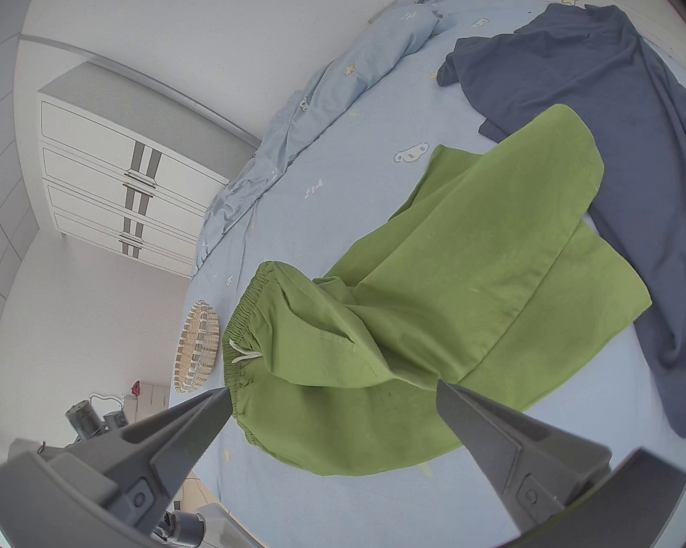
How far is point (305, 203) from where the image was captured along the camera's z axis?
45.1 cm

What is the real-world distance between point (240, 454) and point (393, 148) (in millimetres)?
606

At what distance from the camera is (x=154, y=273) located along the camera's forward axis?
6.374ft

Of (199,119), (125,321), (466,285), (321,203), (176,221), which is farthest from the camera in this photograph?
(125,321)

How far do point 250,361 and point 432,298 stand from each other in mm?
305

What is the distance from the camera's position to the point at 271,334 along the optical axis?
271 millimetres

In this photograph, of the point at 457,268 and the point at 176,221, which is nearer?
the point at 457,268

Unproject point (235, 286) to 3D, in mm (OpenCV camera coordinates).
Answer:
(-303, 34, 580)

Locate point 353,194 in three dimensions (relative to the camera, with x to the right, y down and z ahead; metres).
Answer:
(0.018, -0.130, 0.349)

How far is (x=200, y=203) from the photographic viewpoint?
1351 millimetres

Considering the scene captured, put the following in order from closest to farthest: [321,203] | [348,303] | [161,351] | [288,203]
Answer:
[348,303], [321,203], [288,203], [161,351]

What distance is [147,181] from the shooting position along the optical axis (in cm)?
108.8

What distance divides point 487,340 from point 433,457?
107 millimetres

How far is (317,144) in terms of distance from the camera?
0.533 meters

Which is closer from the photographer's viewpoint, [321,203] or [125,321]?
[321,203]

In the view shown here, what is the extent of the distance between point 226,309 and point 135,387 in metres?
3.038

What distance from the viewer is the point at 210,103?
46.17 inches

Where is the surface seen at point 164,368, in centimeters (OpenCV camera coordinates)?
(-254.6, 134.9, 243.4)

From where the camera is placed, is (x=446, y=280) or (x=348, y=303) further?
(x=348, y=303)

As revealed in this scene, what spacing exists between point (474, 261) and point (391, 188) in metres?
0.176

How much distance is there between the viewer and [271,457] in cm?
26.8

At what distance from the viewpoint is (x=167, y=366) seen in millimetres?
2465

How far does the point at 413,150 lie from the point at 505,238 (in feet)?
0.677
